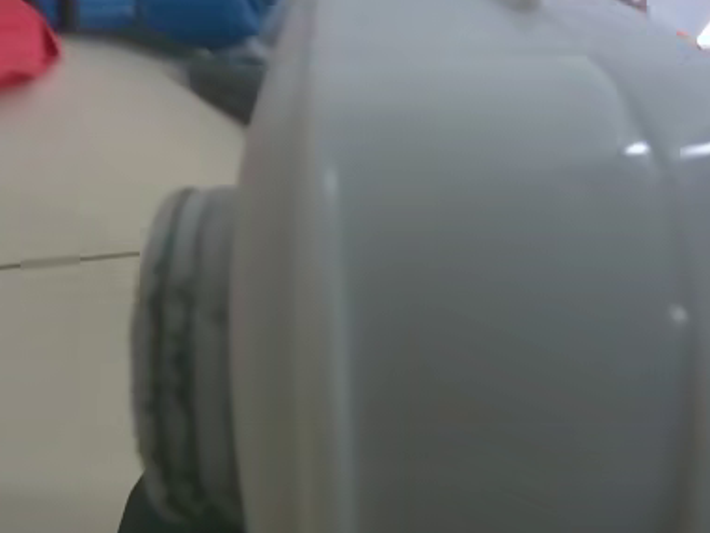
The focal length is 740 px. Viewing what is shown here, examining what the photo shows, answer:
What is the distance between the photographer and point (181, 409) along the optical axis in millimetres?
55

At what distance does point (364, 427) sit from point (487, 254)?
1.5 cm

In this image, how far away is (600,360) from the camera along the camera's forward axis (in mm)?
52

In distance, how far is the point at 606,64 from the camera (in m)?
0.06

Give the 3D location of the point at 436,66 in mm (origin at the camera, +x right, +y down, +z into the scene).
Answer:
(7, -17, 61)

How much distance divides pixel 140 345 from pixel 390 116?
26 mm

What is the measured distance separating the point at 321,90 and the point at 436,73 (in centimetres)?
1.0

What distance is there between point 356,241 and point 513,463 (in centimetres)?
1.9

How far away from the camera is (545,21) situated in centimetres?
6.9

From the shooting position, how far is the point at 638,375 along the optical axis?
52 mm

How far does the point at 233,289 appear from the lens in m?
0.06

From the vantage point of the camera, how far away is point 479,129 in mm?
56

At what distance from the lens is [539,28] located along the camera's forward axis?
0.221 ft

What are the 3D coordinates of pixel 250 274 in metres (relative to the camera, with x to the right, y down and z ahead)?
(-0.008, 0.001, 0.055)

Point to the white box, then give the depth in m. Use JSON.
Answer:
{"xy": [561, 349], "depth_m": 0.052}
